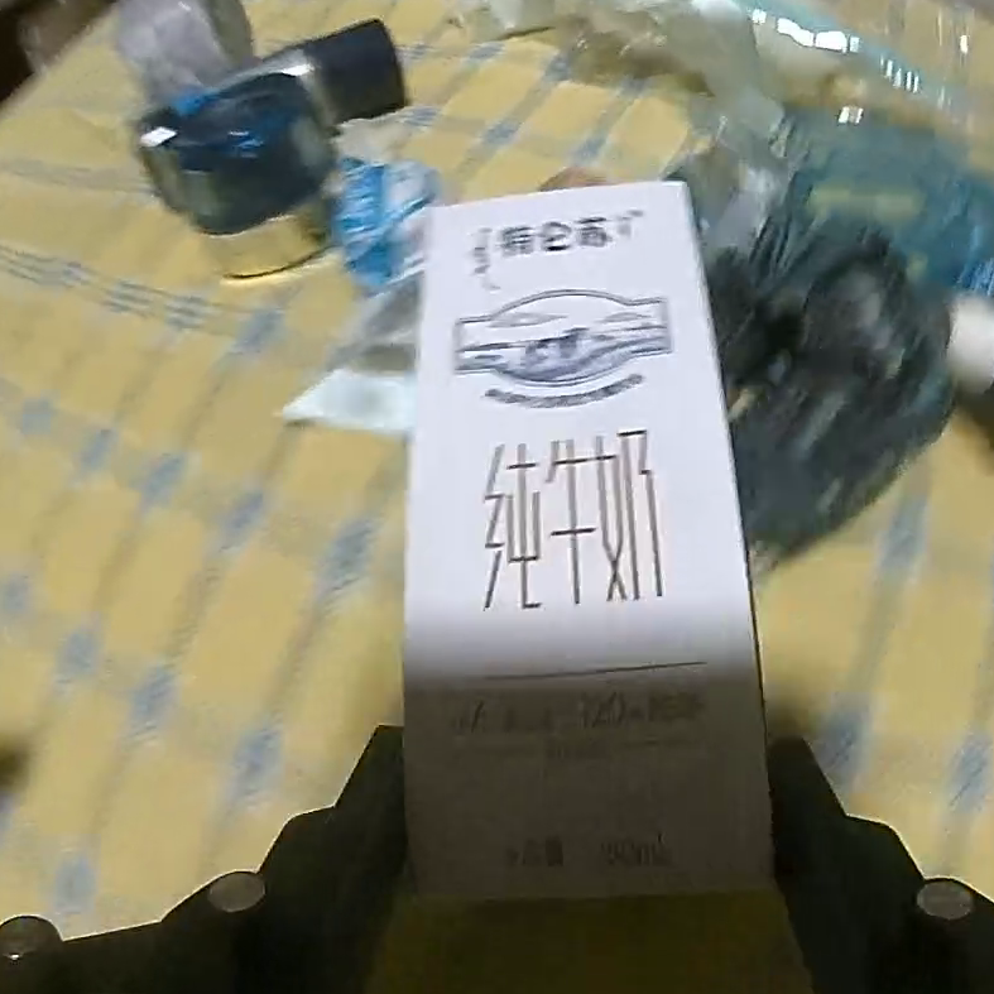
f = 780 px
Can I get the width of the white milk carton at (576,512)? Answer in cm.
5.2
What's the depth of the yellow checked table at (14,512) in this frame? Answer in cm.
17.0
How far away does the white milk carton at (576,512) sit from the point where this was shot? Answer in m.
0.119
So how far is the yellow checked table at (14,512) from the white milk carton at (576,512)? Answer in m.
0.163
